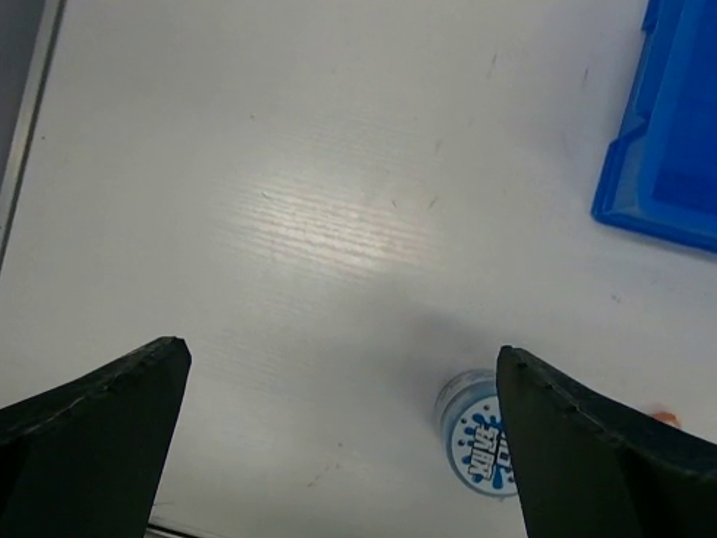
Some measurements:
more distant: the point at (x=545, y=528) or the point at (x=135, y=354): The point at (x=135, y=354).
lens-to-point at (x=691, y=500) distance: 2.4 in.
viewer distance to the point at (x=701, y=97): 15.4 in.
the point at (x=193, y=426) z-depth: 16.1 in.
